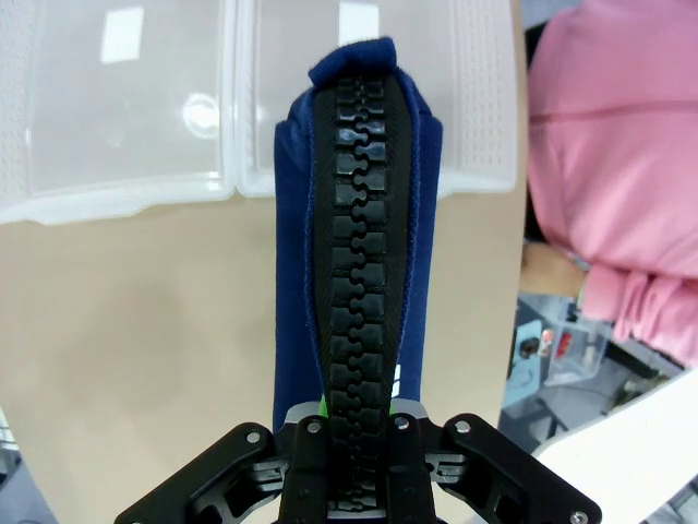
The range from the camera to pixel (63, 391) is 319 millimetres.
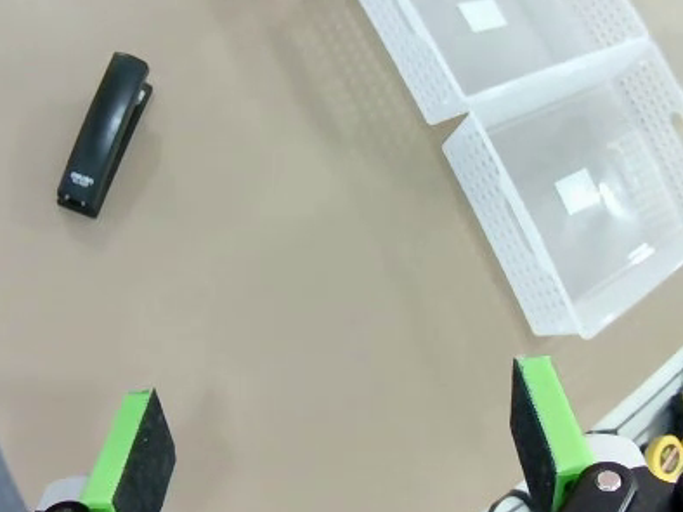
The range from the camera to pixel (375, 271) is 517 millimetres.
